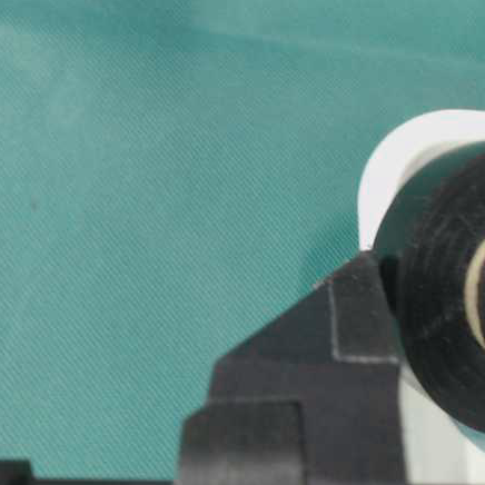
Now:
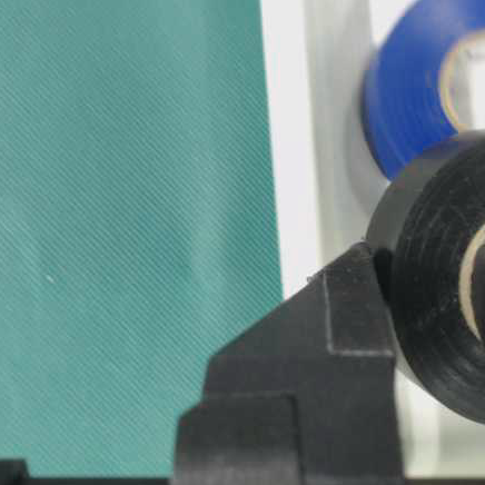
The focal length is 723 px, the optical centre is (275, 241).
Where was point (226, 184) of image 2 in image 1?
out of view
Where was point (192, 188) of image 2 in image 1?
out of view
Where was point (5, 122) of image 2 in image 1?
out of view
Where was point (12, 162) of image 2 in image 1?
out of view
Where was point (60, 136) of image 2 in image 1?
out of view
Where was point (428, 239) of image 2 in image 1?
moved
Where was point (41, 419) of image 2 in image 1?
out of view
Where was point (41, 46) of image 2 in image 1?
out of view
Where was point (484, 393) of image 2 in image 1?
moved
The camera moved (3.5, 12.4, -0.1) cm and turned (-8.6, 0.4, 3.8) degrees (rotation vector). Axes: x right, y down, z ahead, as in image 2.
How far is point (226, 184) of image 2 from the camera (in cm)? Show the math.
Same point in image 1: out of view, so can't triangulate
Estimated depth ~ 22.5 cm
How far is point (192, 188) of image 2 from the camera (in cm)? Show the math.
Same point in image 1: out of view, so can't triangulate
Estimated depth ~ 22.3 cm
